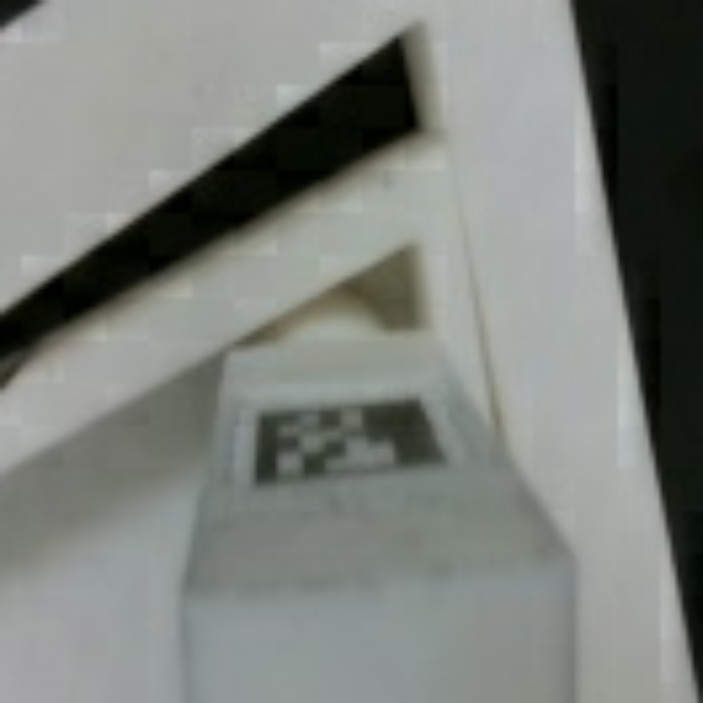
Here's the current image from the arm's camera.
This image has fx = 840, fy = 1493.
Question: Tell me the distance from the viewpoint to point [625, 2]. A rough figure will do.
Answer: 15 centimeters

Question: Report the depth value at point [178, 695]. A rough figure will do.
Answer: 16 centimeters

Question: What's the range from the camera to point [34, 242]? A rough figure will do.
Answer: 12 centimeters

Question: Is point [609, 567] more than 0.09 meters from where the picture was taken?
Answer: yes

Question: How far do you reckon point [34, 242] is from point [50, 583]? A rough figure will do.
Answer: 5 centimeters

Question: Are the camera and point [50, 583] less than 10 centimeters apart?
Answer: no

